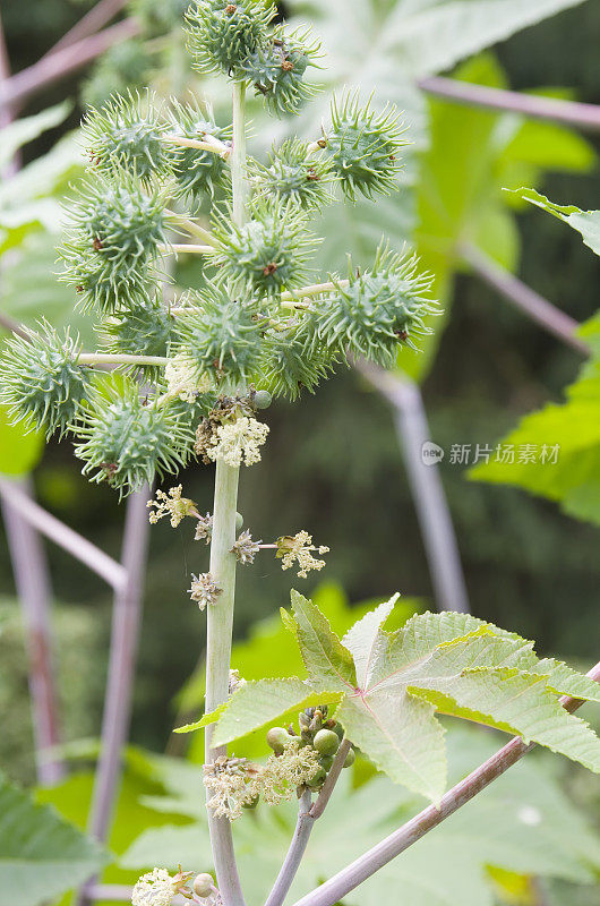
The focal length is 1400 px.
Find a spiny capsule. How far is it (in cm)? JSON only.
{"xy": [365, 147], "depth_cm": 40.1}
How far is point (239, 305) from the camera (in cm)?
37.8
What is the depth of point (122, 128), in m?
0.395
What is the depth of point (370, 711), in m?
0.398
